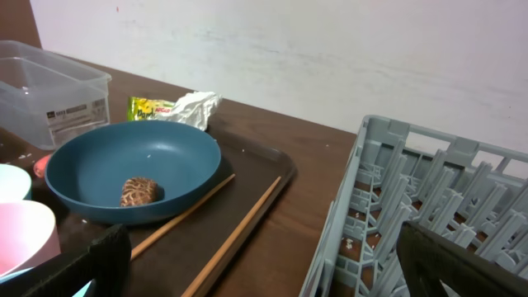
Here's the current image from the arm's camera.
Which image direction, left or right, takes a centred tool toward the dark brown serving tray near (x=166, y=268)?
(a) left (b) right
a

If a pan meant to centre the white bowl near (x=15, y=178) went the wrong way, which edge of the view would the white bowl near (x=15, y=178) drift toward, left or right?
(a) left (b) right
a

